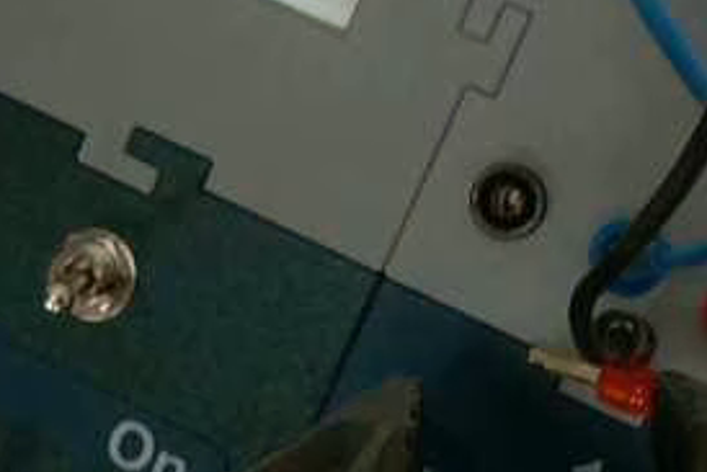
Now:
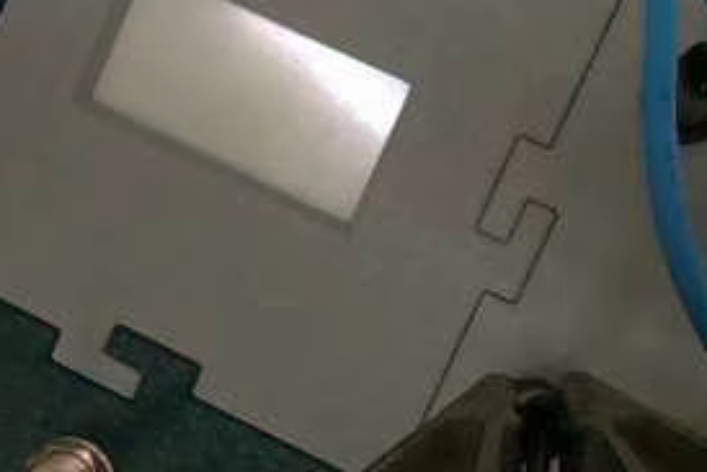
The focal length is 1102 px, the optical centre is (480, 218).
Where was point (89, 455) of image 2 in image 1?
[111, 245]
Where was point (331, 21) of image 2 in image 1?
out of view
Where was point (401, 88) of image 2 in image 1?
out of view
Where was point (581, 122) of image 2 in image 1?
out of view
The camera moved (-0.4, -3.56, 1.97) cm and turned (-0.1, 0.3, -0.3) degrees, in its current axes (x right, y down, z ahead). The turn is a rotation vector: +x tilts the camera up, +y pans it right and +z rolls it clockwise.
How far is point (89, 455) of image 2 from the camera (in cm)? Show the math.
Match in image 1: (111, 245)
Lens distortion: small
Corrected for the turn = (111, 245) rotated by (0.1, -0.3, 0.3) degrees = (104, 241)
Shift in y = 241 - 455 = -214 px
Pixels from centre = 241 - 218 = 23 px
Depth = (focal length * move down - pixels from centre * move ahead) / shift = (1102 * (-3.56) - 23 * 1.97) / (-214) = (-3923.12 - 45.31) / (-214) = -3968.43 / (-214) = 18.5 cm
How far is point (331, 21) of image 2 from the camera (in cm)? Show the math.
Match in image 1: out of view, so can't triangulate
Estimated depth: about 17.9 cm
